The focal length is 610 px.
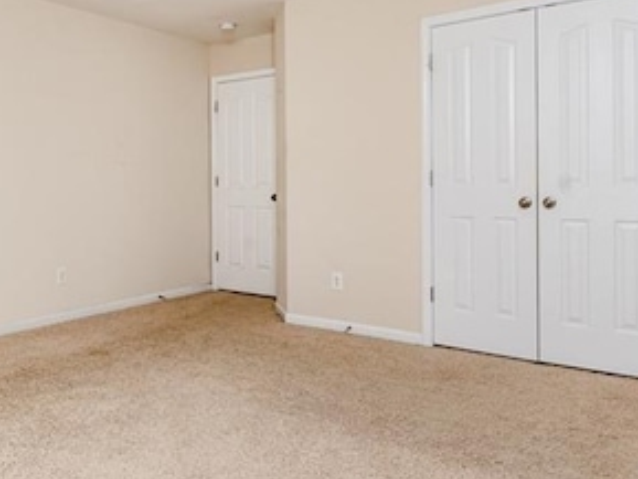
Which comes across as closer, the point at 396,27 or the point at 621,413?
the point at 621,413

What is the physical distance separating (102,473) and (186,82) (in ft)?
14.0

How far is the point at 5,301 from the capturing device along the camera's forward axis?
164 inches

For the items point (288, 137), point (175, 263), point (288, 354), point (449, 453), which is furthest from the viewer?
point (175, 263)

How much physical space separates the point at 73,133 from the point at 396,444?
3448 millimetres

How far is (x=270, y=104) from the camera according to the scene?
572 cm

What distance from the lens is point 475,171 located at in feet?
13.4

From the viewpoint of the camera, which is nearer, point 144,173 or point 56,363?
point 56,363

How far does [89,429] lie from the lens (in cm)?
262

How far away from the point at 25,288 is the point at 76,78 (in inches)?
67.6

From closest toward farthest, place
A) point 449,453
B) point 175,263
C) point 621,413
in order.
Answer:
point 449,453
point 621,413
point 175,263

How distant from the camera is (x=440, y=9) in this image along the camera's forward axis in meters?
4.09

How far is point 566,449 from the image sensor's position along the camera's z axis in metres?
2.74

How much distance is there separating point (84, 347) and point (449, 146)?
2.73 m

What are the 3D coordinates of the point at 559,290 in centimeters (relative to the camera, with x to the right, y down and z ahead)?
(135, 28, 392)

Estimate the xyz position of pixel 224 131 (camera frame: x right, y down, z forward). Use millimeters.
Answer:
(-971, -1079, 5941)

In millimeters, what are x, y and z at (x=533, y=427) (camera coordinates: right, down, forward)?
(897, 809, 2963)

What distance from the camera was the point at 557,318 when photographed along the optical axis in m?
3.93

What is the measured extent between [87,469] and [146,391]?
87 cm

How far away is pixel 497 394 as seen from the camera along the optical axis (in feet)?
11.1

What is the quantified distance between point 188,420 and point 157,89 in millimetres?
3546

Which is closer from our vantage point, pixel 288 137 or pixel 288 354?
pixel 288 354

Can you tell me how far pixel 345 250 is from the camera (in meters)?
4.57
